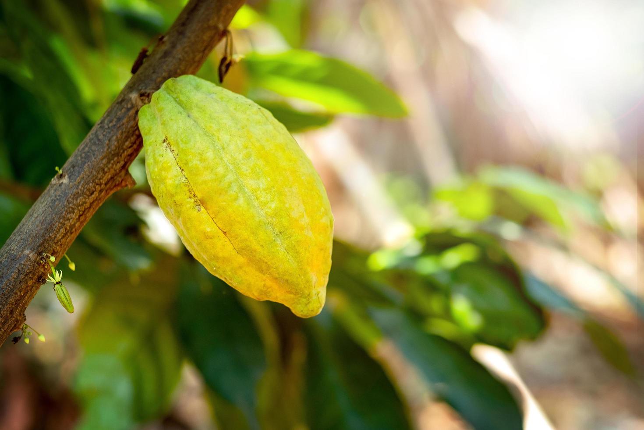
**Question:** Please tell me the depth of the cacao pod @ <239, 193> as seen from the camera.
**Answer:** Roughly 42.1 cm.

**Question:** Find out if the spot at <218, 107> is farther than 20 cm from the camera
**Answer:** yes

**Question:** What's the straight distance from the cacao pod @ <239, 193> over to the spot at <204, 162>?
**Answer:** 2.6 cm

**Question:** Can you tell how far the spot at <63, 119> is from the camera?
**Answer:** About 61.1 cm.

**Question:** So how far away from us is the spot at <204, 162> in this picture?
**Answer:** It's 42.3 cm away.

